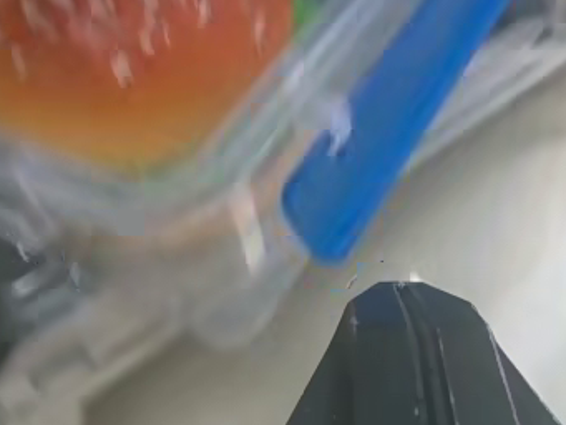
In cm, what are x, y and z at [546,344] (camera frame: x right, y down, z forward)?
(7.9, 3.9, 18.6)

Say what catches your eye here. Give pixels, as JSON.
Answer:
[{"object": "blue clip", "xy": [417, 78]}]

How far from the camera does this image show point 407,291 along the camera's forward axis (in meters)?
0.087

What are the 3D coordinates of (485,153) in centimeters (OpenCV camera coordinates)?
(8.0, -2.3, 25.4)

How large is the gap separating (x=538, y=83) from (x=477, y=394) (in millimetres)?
241

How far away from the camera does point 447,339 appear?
0.074m

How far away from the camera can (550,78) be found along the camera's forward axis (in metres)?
0.280

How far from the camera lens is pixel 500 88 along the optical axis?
0.855 feet

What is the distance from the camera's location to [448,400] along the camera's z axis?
0.210 ft

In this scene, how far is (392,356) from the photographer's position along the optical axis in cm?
7.0

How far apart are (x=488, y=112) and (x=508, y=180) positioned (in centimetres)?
3.5

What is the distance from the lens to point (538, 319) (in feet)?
0.632

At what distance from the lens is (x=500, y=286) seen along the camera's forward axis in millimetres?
205
